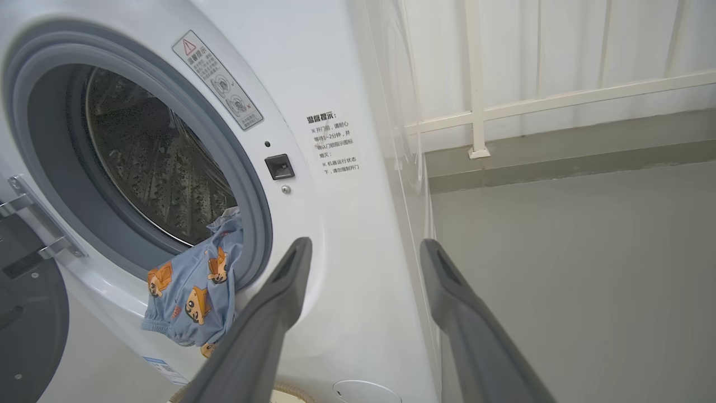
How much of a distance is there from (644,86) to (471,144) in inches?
19.32

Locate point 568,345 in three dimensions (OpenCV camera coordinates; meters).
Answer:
(0.358, 0.249, 0.450)

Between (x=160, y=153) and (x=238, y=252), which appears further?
(x=160, y=153)

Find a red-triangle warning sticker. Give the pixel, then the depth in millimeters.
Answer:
(218, 79), 206 millimeters

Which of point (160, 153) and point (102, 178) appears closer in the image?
point (102, 178)

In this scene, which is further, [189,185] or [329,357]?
[189,185]

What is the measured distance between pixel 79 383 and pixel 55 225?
24.69 inches

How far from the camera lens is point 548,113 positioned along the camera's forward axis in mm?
877

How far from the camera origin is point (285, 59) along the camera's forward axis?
0.569ft

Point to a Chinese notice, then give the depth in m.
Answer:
(333, 142), 0.196 m

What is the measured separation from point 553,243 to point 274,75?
2.426 feet

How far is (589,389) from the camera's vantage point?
38.6cm

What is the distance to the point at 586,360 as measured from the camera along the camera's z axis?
42.2 cm

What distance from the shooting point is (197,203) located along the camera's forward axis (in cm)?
58.6

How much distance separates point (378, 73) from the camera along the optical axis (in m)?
0.196

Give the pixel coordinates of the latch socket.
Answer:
(279,165)

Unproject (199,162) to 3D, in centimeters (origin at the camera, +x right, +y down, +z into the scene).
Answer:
(-36.5, -8.5, 62.2)

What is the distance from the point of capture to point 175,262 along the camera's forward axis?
1.223 ft

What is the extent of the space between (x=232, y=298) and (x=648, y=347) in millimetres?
632

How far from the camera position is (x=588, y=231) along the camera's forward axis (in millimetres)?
657
